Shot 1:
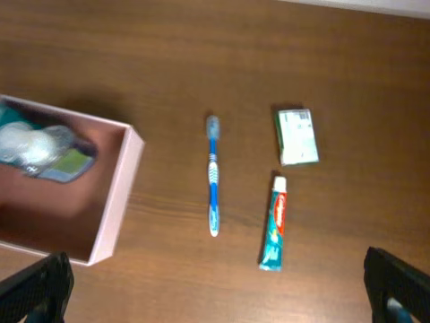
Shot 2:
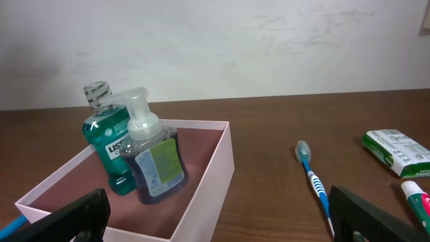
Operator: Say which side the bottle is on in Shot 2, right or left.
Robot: left
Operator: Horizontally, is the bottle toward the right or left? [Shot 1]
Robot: left
